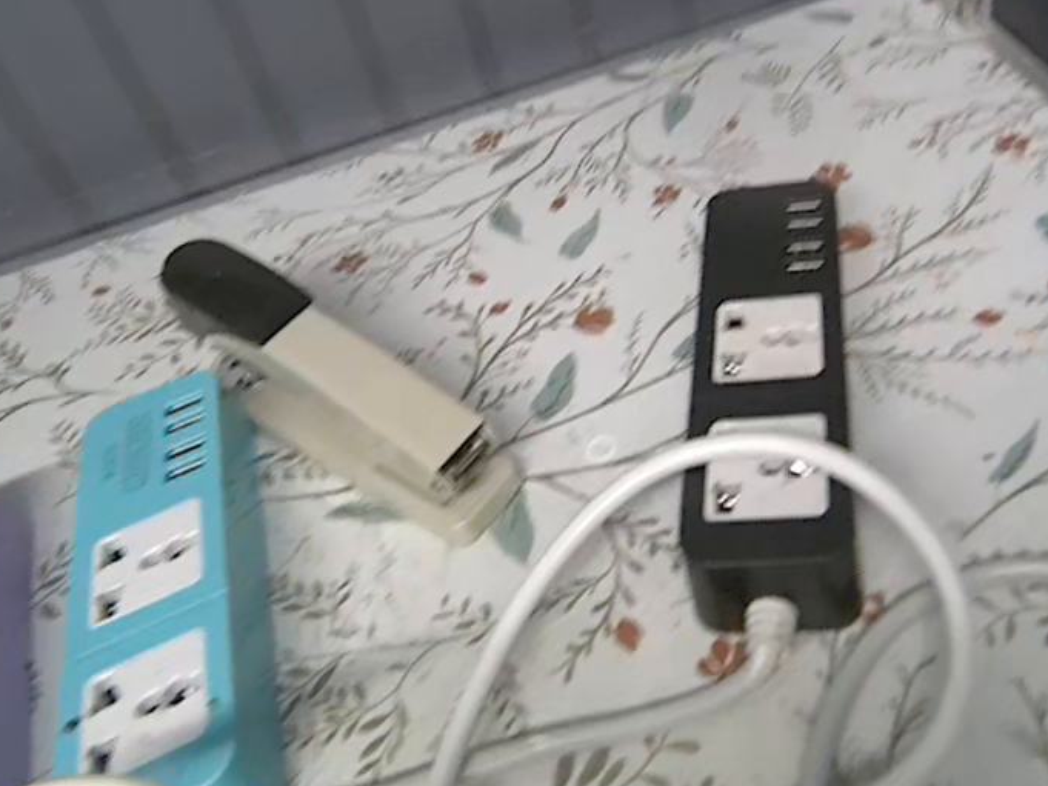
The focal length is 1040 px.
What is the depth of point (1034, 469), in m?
0.317
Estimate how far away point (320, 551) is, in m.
0.346
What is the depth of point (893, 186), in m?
0.425
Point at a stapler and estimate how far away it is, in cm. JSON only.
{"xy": [333, 391], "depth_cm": 33.5}
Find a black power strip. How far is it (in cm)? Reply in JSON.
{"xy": [764, 514], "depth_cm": 28.6}
